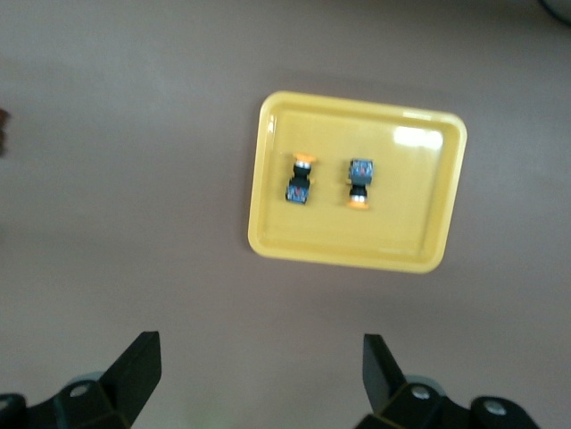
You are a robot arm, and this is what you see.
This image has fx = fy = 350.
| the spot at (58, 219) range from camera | 58.6 centimeters |
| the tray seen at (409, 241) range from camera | 60.8 centimeters |
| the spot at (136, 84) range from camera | 55.1 centimeters |
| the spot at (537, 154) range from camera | 58.4 centimeters |
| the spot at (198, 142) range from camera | 57.0 centimeters |
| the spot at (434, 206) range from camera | 59.4 centimeters |
